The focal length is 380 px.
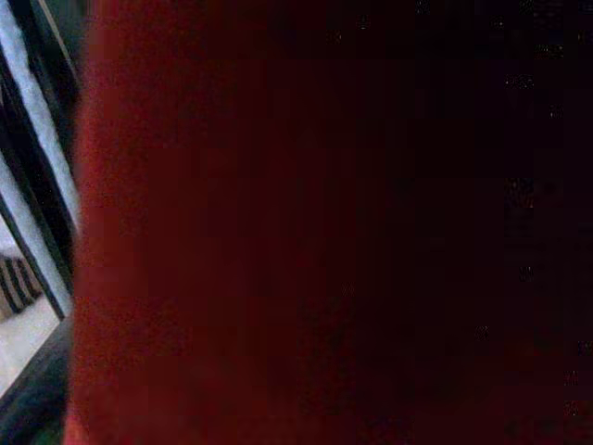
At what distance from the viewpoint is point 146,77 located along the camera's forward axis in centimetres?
6.3

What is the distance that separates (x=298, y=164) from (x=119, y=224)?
0.027m

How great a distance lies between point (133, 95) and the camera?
0.064 metres

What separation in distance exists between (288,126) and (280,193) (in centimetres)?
1.0

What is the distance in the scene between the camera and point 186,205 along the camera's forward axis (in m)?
0.062

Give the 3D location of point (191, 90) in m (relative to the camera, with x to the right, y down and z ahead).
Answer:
(-0.017, -0.021, 0.061)

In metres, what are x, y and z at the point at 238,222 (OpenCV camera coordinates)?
(-0.008, 0.001, 0.051)

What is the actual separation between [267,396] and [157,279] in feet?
0.081

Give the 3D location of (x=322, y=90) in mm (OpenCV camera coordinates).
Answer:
(4, -19, 56)

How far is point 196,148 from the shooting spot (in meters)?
0.061

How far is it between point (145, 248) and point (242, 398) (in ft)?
0.076

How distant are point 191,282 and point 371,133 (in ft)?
0.106

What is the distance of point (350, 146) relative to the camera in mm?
55

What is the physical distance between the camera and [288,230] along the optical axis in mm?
58

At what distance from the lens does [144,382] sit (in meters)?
0.048

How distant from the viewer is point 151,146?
63 mm

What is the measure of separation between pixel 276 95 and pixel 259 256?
26mm

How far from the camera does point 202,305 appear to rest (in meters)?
0.047
